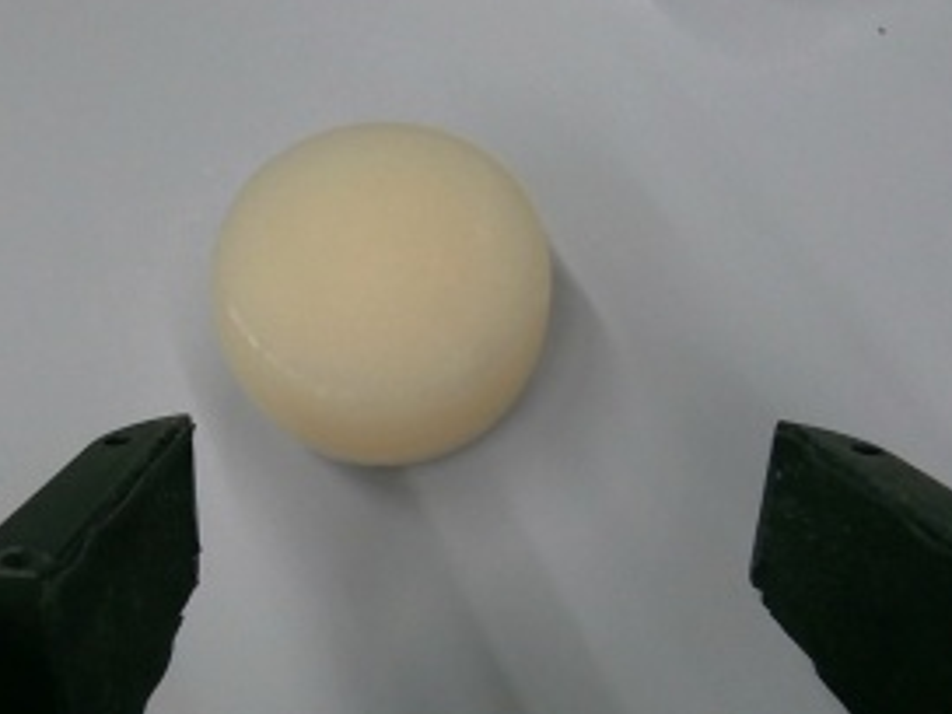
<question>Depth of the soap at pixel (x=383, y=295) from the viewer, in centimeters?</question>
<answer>12.8</answer>
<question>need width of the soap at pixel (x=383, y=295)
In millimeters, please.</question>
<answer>60</answer>
